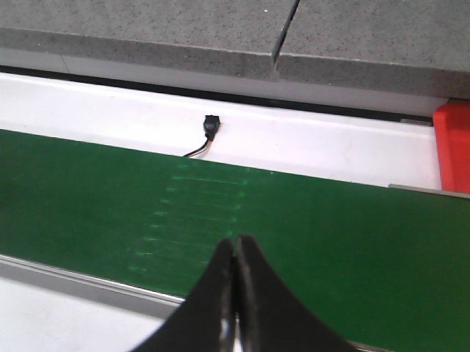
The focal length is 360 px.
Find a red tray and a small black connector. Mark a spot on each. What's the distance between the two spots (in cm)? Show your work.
Red tray: at (451, 117), depth ≈ 46.1 cm
Small black connector: at (211, 122), depth ≈ 50.4 cm
Offset across the image ≈ 30.6 cm
Depth offset = 50.4 − 46.1 = 4.3 cm
Distance = √(offset across the image² + depth offset²) = √(30.6² + 4.3²) = 30.9 cm
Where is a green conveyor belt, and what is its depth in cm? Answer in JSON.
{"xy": [374, 258], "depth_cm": 30.3}
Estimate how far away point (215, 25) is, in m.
0.52
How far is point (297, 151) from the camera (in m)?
0.48
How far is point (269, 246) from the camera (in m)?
0.32
